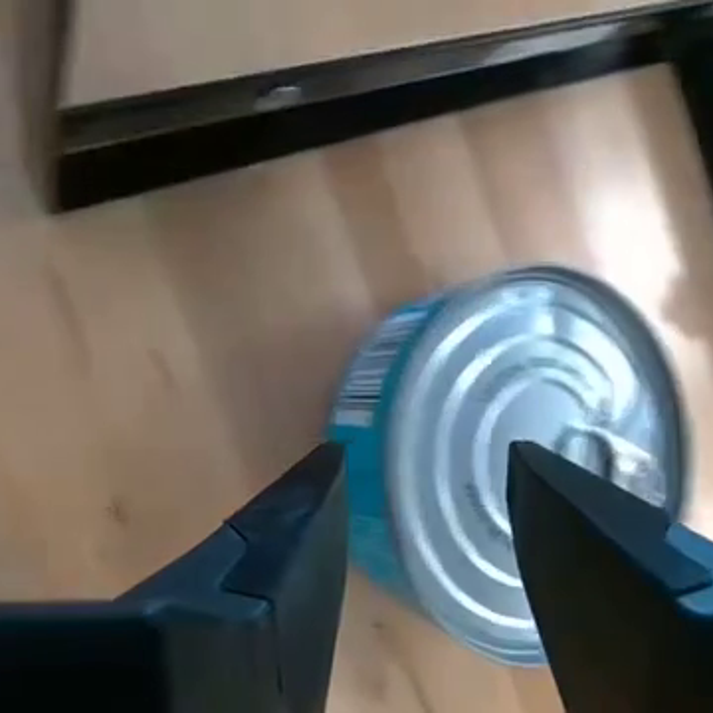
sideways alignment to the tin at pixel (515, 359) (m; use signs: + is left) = -0.019
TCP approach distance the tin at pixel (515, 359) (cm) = 3.3
